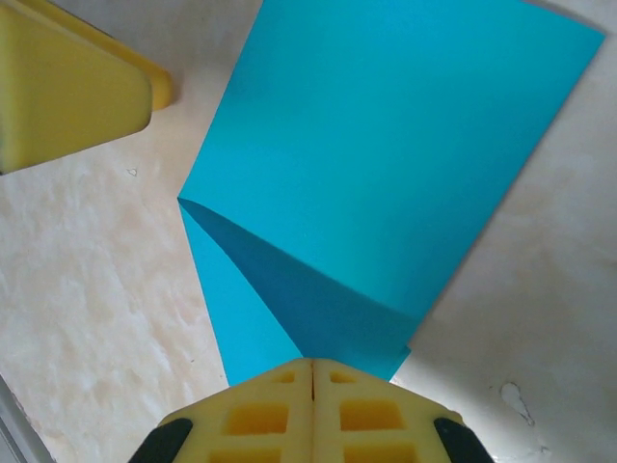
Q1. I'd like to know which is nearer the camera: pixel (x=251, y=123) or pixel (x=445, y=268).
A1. Pixel (x=445, y=268)

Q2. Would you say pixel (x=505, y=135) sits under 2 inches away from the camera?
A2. No

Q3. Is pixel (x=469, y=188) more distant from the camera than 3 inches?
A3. Yes

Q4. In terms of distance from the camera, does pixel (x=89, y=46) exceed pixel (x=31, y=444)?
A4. No

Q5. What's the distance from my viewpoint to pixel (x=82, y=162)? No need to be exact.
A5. Roughly 8 inches

